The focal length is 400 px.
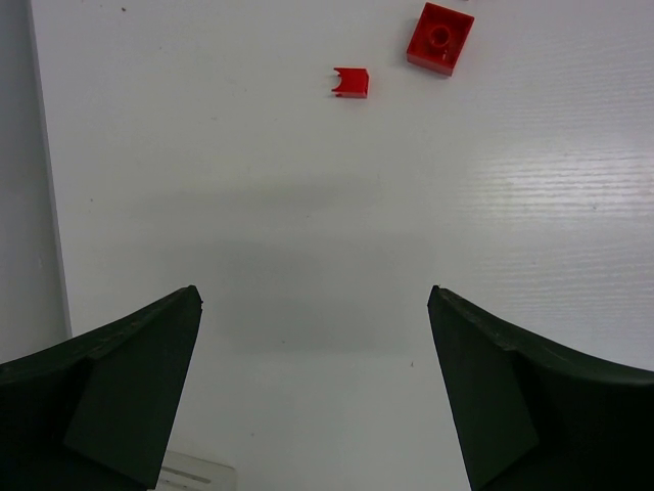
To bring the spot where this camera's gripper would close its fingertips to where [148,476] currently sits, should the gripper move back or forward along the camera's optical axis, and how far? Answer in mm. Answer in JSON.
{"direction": "back", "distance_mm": 42}

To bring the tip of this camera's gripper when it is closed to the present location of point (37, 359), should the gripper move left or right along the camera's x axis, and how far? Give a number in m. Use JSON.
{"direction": "left", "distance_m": 0.054}

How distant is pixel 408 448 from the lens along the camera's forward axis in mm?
301

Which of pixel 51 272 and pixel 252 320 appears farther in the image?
pixel 51 272

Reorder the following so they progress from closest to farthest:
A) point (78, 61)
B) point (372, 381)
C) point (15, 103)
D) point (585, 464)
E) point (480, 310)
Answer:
point (585, 464)
point (480, 310)
point (372, 381)
point (78, 61)
point (15, 103)

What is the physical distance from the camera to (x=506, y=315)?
0.904 feet

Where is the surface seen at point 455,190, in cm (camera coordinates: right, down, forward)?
(8.5, -3.8, 27.4)

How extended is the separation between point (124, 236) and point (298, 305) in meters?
0.162

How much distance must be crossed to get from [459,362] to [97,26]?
37.2 centimetres

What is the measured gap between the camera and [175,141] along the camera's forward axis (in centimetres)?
31.7

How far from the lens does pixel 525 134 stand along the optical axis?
0.855 feet

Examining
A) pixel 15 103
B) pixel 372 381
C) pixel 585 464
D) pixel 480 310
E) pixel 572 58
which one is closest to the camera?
pixel 585 464

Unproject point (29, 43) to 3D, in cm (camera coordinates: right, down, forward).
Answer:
(-26.8, -18.0, 35.3)

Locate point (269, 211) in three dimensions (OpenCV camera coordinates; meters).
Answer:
(-0.047, -0.026, 0.305)

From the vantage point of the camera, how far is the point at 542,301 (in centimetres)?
26.9

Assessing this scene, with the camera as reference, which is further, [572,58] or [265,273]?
[265,273]

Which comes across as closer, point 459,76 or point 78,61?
point 459,76

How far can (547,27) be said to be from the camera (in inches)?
9.89

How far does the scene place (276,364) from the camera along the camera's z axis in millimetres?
318

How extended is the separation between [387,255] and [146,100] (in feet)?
0.745

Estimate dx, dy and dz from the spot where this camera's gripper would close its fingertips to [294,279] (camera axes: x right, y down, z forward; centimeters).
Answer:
(-2.1, 0.7, 15.8)

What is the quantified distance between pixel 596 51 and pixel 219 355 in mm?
342

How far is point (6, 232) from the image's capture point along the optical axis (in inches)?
16.07

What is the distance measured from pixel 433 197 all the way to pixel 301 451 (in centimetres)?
22.5

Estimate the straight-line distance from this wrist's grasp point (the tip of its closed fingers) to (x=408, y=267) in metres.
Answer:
0.151

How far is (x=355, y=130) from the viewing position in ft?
0.934

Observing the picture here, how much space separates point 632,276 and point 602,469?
248 mm
